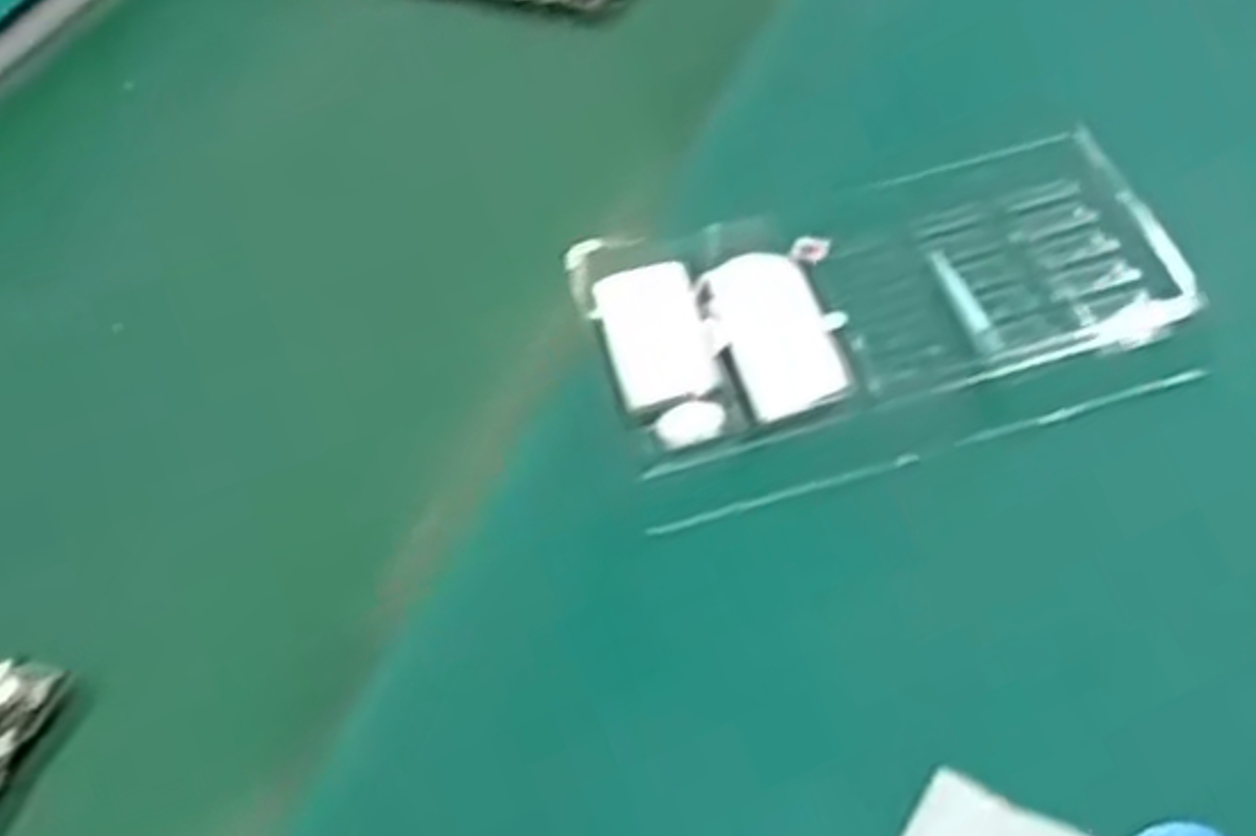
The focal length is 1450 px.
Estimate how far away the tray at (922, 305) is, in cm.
55.2
